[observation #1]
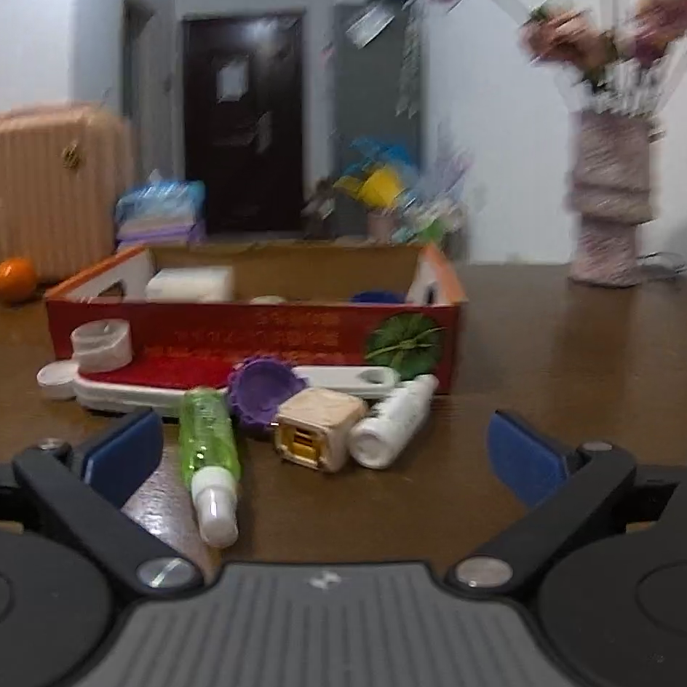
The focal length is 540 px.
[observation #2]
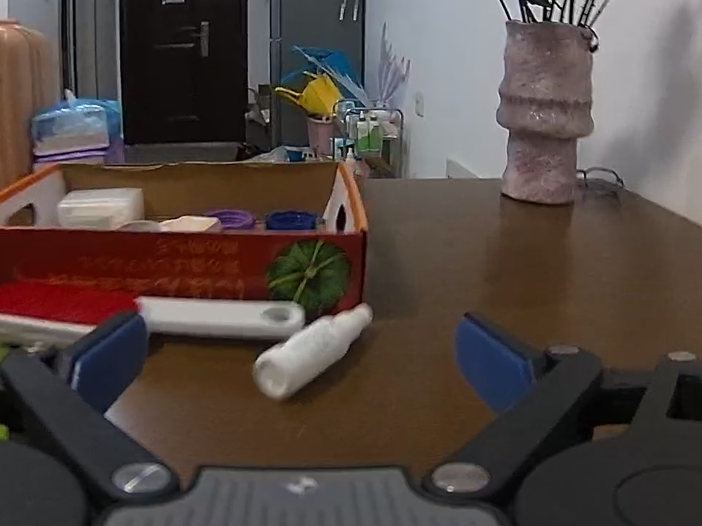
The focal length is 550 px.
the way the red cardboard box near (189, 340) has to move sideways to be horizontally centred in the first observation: right.
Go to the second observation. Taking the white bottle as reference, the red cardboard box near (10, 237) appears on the left side in the photo.
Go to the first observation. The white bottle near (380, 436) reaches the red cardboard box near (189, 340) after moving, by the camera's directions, 13 cm left, 4 cm up and 10 cm forward.
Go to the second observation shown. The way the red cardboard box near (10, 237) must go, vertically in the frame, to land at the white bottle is down.
